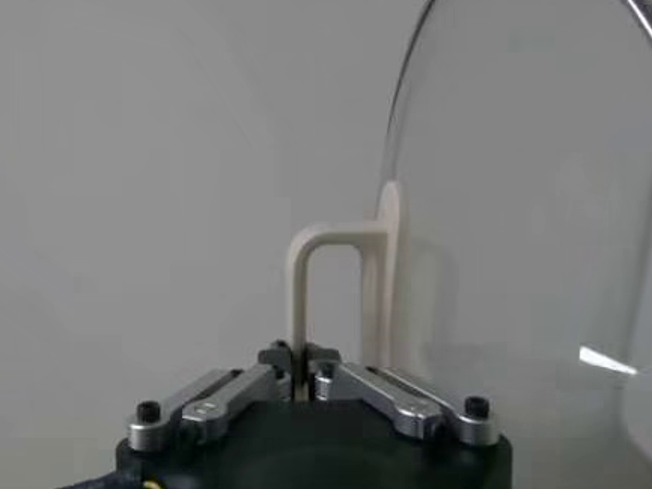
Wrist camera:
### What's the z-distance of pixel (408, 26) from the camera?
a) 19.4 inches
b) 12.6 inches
a

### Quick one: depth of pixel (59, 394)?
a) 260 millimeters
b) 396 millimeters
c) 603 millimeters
c

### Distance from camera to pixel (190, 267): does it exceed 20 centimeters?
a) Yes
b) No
a

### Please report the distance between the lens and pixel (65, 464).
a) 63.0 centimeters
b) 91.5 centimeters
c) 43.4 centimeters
a

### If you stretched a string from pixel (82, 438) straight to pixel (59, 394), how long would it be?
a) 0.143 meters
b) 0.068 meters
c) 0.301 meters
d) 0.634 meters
b

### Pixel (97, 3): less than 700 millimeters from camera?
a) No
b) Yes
b

